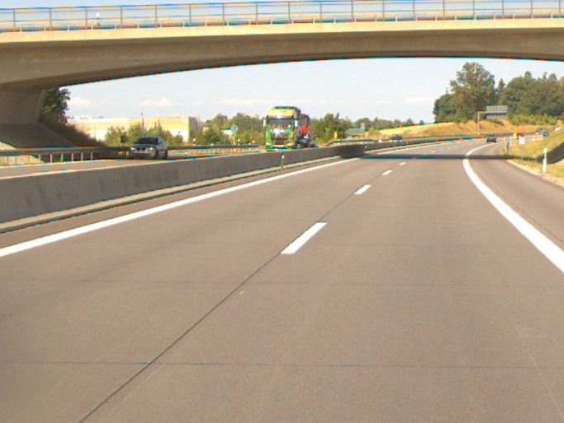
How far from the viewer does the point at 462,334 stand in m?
10.1

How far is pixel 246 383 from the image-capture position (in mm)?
8281

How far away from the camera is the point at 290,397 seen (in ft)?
25.7

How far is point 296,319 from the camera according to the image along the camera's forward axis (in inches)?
434

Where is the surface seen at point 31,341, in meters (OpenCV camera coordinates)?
(-1.79, 0.89, 9.99)

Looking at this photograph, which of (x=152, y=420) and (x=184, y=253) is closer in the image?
(x=152, y=420)

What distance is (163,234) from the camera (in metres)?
20.6

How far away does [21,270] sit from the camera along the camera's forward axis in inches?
593

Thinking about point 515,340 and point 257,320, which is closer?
point 515,340

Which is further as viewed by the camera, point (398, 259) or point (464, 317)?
point (398, 259)

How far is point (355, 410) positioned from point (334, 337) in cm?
271

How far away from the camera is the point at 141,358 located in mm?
9232

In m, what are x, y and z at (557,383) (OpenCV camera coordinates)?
(1.72, 1.02, 8.22)

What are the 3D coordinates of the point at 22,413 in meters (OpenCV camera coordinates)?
(-1.38, 1.03, 7.47)

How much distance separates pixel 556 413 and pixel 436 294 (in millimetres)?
5515

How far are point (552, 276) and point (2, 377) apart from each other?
296 inches

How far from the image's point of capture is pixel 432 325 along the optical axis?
418 inches

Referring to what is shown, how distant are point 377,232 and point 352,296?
8.28m

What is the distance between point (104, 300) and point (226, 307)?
1.17 metres

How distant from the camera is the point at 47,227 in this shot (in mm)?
21889

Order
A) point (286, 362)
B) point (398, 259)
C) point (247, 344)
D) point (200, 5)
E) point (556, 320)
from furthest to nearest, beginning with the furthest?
point (200, 5) > point (398, 259) > point (556, 320) > point (247, 344) > point (286, 362)

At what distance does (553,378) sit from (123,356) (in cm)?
292

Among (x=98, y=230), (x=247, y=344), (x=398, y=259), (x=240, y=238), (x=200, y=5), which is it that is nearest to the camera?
(x=247, y=344)
